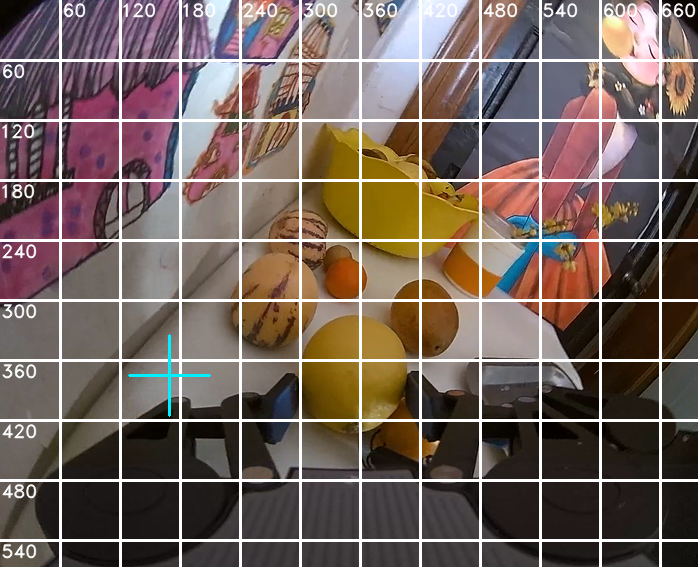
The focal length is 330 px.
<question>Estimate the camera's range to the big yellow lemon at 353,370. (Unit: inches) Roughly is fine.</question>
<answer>about 5 inches</answer>
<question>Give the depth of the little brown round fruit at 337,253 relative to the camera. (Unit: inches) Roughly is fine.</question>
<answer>about 11 inches</answer>
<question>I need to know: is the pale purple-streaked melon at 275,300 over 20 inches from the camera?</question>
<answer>nope</answer>
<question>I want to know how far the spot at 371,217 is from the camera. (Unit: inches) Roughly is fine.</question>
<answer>about 13 inches</answer>
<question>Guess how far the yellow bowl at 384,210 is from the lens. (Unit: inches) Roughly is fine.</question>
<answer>about 12 inches</answer>
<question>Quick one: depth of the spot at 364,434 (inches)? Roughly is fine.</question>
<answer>about 7 inches</answer>
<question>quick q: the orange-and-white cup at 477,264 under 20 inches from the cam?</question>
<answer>yep</answer>
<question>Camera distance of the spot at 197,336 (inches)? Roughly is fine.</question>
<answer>about 6 inches</answer>
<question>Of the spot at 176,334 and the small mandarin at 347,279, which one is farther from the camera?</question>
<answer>the small mandarin at 347,279</answer>
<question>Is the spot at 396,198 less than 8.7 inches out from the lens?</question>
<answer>nope</answer>
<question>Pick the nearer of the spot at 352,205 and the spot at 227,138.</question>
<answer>the spot at 227,138</answer>
